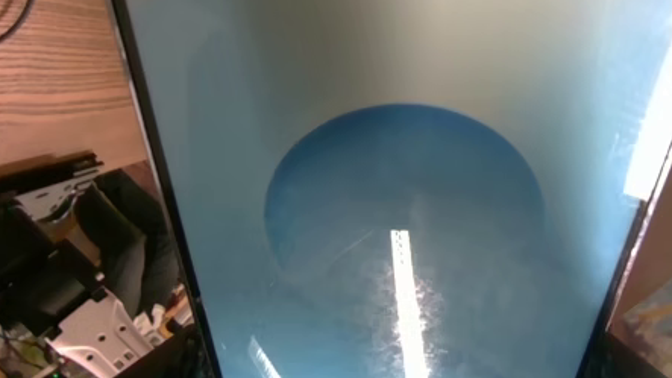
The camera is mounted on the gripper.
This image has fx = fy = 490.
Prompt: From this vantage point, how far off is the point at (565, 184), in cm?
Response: 6.7 cm.

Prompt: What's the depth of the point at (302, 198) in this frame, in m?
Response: 0.075 m.

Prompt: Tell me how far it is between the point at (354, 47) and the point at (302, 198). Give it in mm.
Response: 24 mm.

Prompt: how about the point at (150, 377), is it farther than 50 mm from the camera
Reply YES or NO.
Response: YES.

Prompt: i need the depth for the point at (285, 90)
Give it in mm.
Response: 67 mm.

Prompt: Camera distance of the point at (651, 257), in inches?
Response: 32.5 in.

